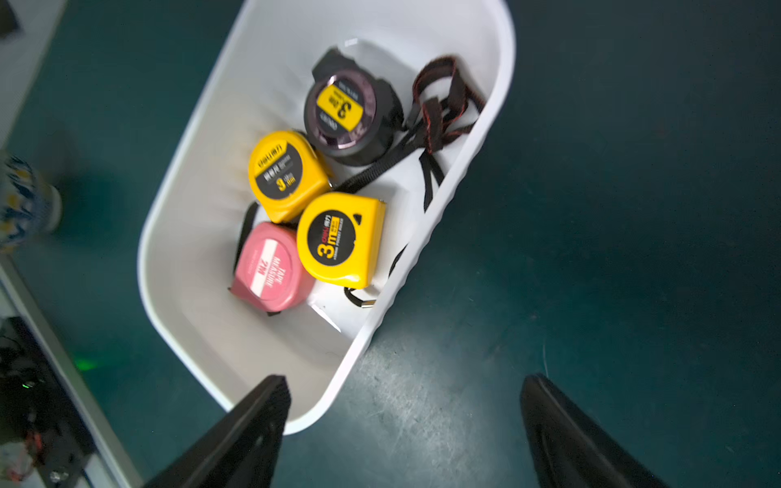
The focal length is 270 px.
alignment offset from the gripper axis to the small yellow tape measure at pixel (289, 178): Left 77 mm, up 38 mm.
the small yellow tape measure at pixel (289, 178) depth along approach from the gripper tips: 126 mm.
